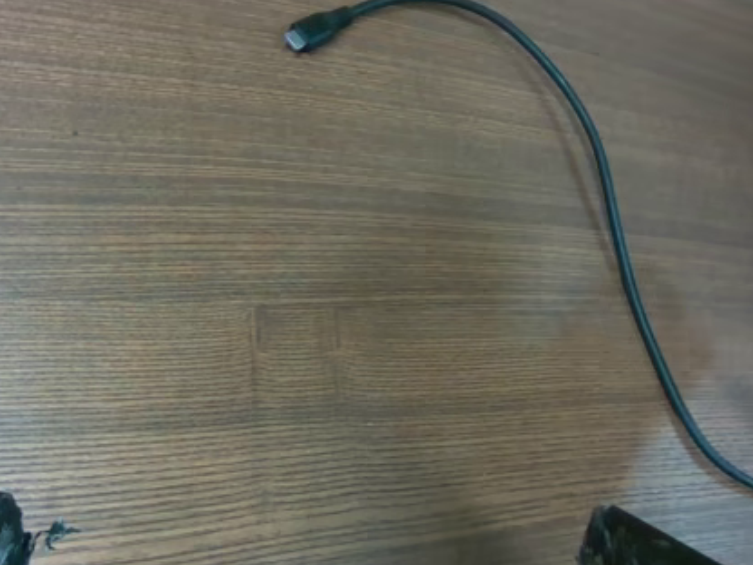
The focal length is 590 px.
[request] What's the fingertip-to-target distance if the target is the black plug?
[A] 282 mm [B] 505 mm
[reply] [A]
